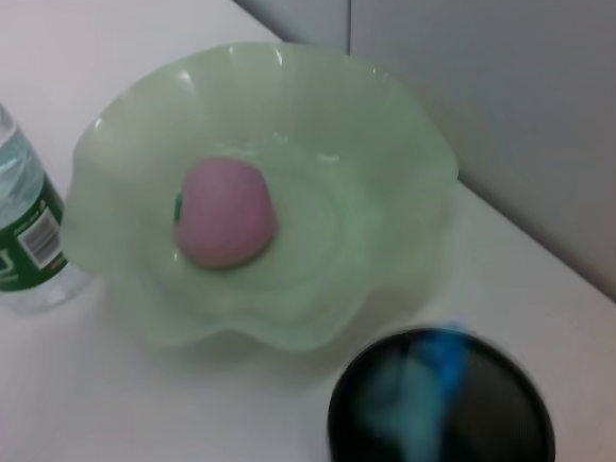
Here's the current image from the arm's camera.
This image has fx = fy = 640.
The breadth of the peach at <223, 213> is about 56 mm.
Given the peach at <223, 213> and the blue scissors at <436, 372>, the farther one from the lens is the peach.
